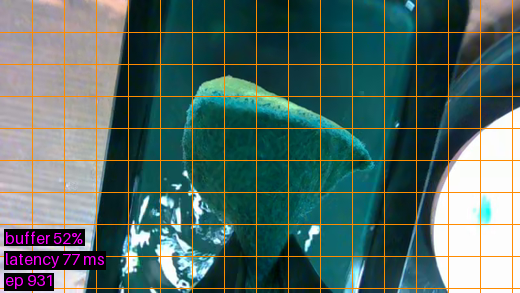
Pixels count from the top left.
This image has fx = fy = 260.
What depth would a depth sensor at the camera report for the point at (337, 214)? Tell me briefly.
The depth is 19.8 centimetres.

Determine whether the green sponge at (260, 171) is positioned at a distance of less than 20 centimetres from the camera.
Yep

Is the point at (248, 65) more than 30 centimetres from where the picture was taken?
Nope

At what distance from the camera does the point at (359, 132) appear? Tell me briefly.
Approximately 19.4 centimetres.

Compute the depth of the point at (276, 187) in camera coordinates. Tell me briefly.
Estimated at 7.4 centimetres.

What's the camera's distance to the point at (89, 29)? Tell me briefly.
Approximately 17.4 centimetres.

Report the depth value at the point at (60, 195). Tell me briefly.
18.2 centimetres or so.

